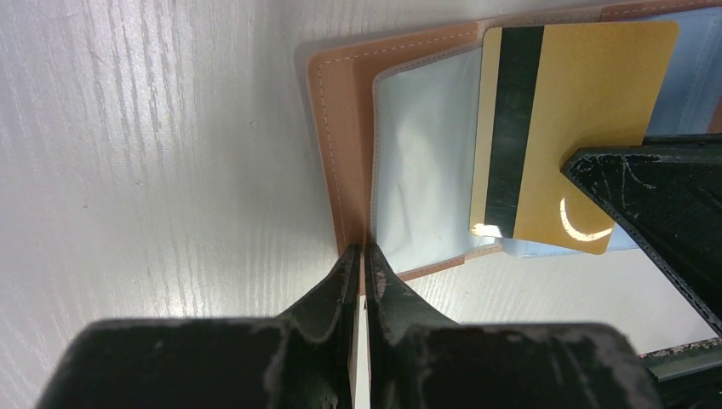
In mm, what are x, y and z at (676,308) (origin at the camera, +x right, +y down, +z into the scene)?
(235, 78, 276)

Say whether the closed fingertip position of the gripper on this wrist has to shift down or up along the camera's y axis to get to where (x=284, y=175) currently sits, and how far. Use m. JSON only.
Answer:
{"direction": "up", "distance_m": 0.029}

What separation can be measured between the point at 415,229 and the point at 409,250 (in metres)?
0.011

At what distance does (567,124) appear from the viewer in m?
0.127

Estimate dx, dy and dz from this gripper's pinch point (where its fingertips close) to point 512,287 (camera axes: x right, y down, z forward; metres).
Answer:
(0.081, 0.026, 0.051)

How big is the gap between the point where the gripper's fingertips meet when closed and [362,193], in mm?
25

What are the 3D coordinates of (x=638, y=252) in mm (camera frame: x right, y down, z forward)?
(164, 28, 220)

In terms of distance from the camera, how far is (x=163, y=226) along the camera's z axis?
0.125 meters

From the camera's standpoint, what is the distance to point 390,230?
153mm

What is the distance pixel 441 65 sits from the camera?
121mm

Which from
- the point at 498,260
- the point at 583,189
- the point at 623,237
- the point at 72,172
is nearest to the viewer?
the point at 72,172

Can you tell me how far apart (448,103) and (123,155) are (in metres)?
0.106

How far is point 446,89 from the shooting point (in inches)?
4.96

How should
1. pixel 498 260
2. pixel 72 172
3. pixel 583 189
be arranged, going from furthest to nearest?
pixel 498 260, pixel 583 189, pixel 72 172

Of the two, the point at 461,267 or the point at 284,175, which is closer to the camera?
the point at 284,175

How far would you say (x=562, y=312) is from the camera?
23.0 centimetres

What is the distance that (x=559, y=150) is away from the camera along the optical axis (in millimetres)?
132

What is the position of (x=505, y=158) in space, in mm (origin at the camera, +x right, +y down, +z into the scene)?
(53, -18, 140)

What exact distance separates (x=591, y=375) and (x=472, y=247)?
0.481ft

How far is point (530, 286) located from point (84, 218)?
206 millimetres

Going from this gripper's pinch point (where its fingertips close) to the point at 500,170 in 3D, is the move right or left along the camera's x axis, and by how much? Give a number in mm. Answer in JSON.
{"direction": "right", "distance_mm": 54}

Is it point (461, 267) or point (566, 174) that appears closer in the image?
point (566, 174)

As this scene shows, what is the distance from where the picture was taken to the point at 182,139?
0.113m

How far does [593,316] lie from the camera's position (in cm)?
24.4

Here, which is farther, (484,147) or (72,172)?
(484,147)

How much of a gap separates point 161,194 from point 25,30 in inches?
2.05
